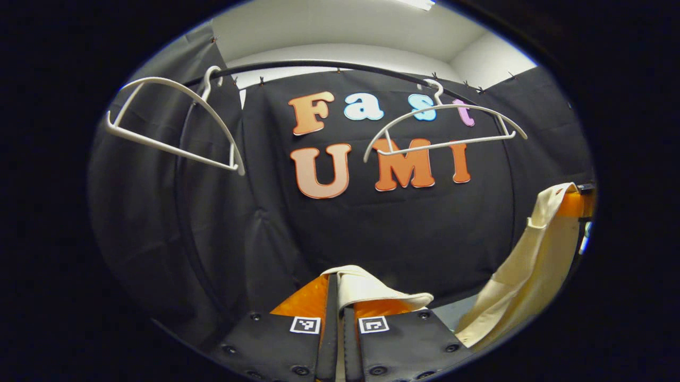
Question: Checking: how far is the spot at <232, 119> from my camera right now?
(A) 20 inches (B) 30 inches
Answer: (B) 30 inches

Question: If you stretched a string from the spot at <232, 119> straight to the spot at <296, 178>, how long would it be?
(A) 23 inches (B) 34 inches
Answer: (A) 23 inches

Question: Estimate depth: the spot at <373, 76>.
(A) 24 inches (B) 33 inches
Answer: (B) 33 inches

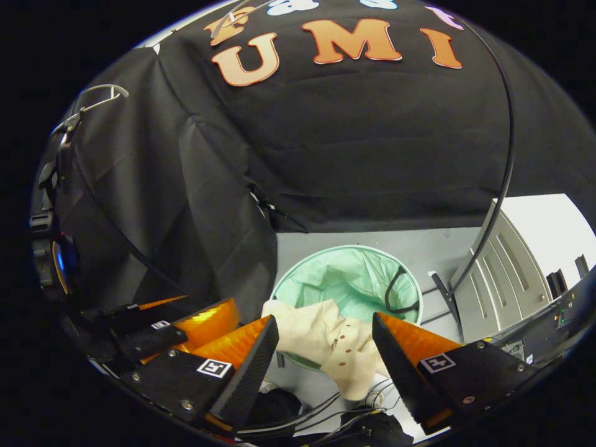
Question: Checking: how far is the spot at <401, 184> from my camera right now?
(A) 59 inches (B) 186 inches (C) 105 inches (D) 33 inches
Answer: (D) 33 inches

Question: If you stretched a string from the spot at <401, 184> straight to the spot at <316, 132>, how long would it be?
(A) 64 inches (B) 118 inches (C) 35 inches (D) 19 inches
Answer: (D) 19 inches

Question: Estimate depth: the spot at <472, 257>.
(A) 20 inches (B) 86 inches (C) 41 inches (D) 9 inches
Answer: (A) 20 inches

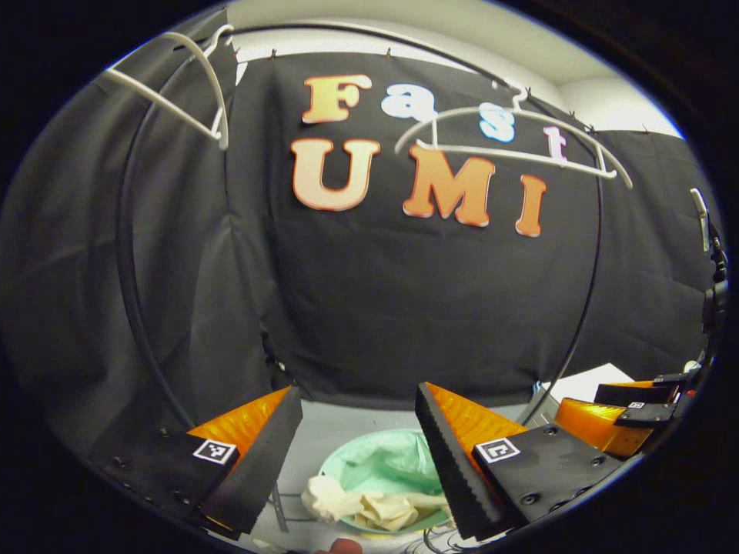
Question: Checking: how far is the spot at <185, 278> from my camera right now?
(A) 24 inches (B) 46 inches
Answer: (A) 24 inches

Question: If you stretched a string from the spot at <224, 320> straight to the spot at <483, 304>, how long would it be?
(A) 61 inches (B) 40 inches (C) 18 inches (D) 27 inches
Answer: (B) 40 inches

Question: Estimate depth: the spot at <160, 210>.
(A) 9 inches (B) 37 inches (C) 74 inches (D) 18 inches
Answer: (D) 18 inches

